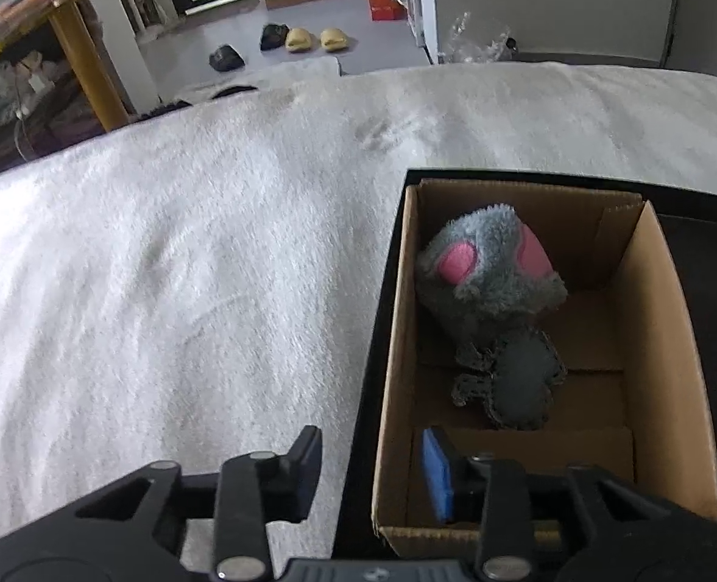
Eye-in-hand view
Q1. If you measured straight from the blanket at [134, 264] to the surface at [528, 37] with a ruler, what would you get in millimeters? Reply in plain English.
A1. Measured in 3D, the distance from the blanket at [134, 264] to the surface at [528, 37] is 1393mm.

Q2. Pick the nearer of the blanket at [134, 264] and the surface at [348, 329]. Reply in plain English.
A2. Depth-wise, of the blanket at [134, 264] and the surface at [348, 329], the nearer is the surface at [348, 329].

Q3. How far off is the surface at [712, 508] from whoever took this picture in millimeters? Reply in plain English.
A3. The surface at [712, 508] sits 124mm from the camera.

Q4. Is it the surface at [651, 260] or the surface at [528, 37] that's closer to the camera? Reply in plain English.
A4. The surface at [651, 260] and the surface at [528, 37] differ in depth, and the closer of them is the surface at [651, 260].

